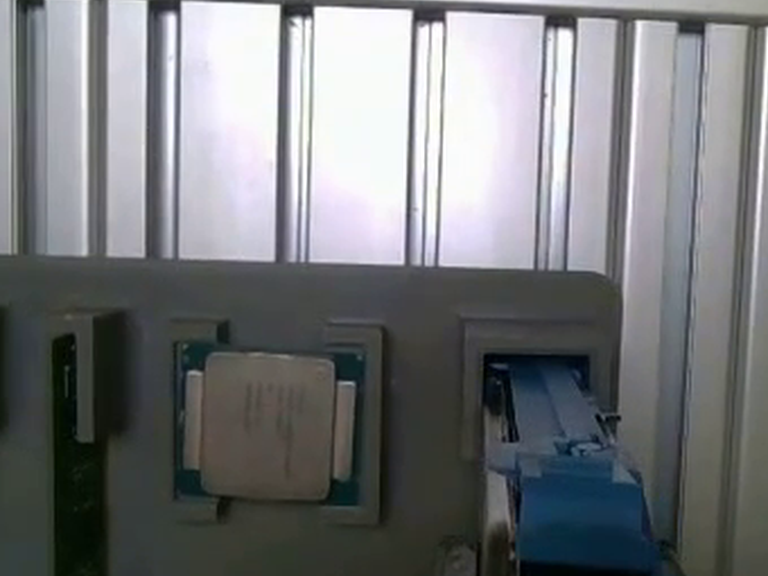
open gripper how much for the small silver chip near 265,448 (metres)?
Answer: 0.04 metres
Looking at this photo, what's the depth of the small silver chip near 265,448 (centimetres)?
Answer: 25 centimetres
